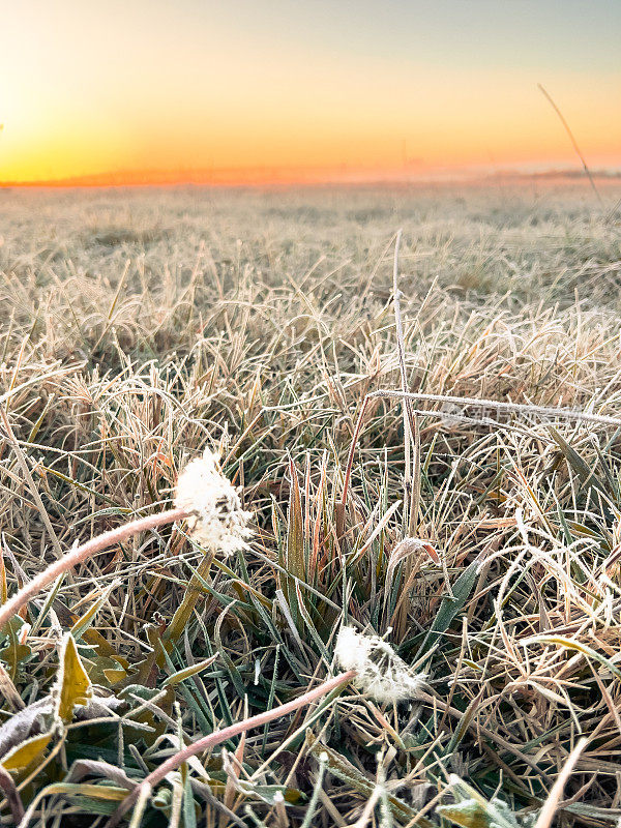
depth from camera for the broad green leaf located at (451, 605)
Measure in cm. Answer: That's 29.6 centimeters.
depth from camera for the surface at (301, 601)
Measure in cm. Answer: That's 28.8 centimeters.
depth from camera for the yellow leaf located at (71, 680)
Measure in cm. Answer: That's 22.0 centimeters.
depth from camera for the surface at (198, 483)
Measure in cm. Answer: That's 20.9 centimeters.
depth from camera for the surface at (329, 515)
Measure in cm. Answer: That's 31.5 centimeters.
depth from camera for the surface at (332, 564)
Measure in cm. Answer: That's 31.1 centimeters.
